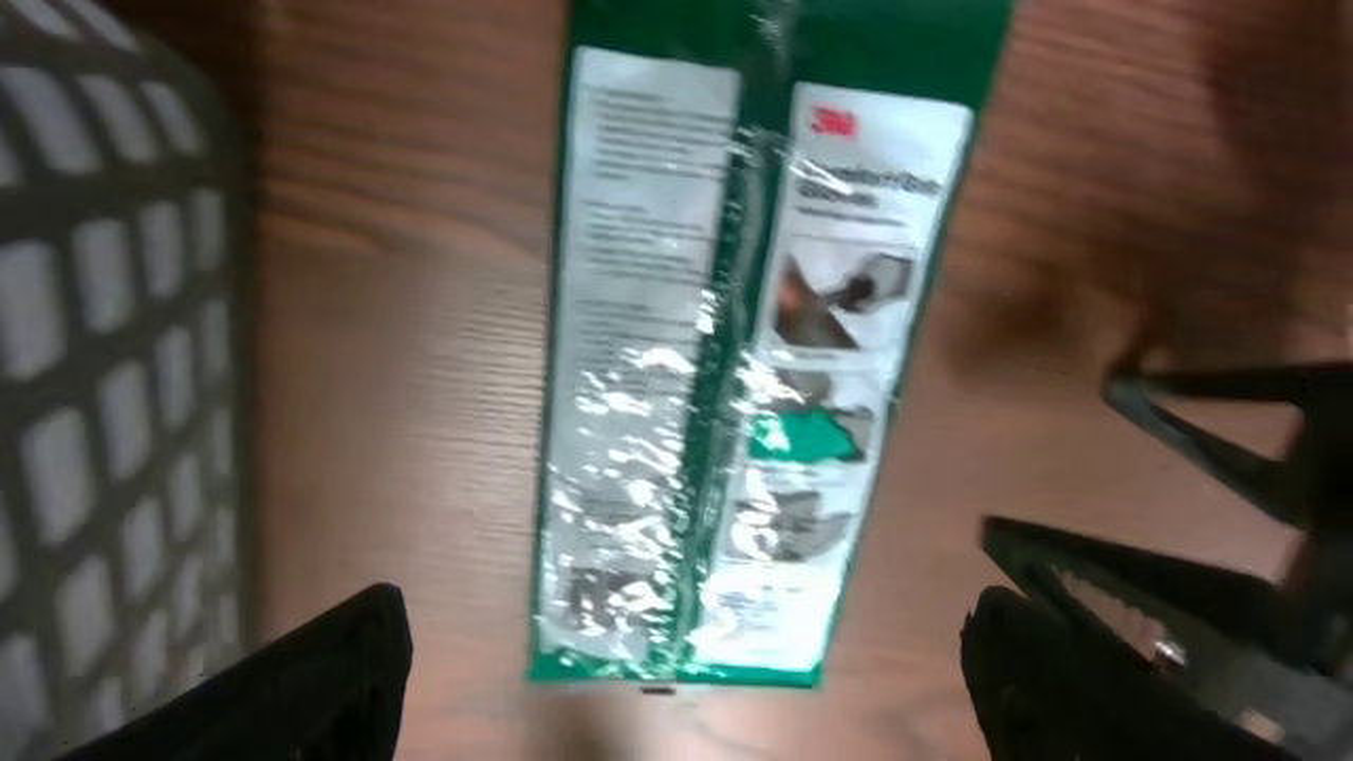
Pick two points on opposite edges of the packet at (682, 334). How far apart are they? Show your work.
Actual size ≈ 13.2 cm
Endpoints: (553, 327), (907, 348)
Size in the image = √((907 - 553)² + (348 - 327)²) = 355 px
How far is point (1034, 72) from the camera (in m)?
0.229
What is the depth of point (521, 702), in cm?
33.1
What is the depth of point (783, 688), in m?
0.339
